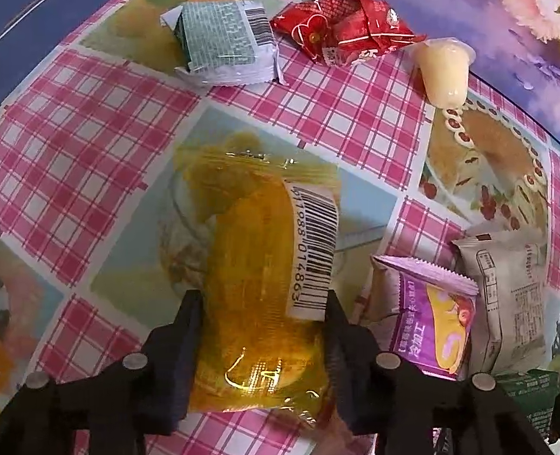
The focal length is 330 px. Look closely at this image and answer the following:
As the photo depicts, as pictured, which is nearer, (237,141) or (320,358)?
(320,358)

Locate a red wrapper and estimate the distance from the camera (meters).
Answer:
(340, 27), 0.152 meters

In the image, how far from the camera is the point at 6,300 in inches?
4.87

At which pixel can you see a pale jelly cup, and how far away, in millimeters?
(445, 70), 172 millimeters

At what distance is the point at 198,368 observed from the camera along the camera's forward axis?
0.10 m

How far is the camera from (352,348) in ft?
0.29

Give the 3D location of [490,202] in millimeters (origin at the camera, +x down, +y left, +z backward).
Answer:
(-14, -132, -177)

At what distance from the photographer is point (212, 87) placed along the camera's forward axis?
0.578 ft

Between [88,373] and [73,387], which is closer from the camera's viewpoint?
[73,387]

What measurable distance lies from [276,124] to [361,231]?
7.2 centimetres

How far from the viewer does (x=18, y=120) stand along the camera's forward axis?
154 millimetres

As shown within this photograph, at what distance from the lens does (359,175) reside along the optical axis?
17.0 centimetres

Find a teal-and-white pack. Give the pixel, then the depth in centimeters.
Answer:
(226, 43), 15.7 centimeters

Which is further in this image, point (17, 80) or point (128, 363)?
point (17, 80)

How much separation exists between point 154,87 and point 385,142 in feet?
0.45

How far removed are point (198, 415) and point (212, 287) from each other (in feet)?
0.22

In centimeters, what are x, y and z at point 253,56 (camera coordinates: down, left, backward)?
(-9.0, 1.3, -15.9)

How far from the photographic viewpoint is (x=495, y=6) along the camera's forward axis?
165 mm

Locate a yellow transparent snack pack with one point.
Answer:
(259,270)

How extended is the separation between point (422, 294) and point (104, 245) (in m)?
0.14

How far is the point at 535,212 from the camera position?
0.18m
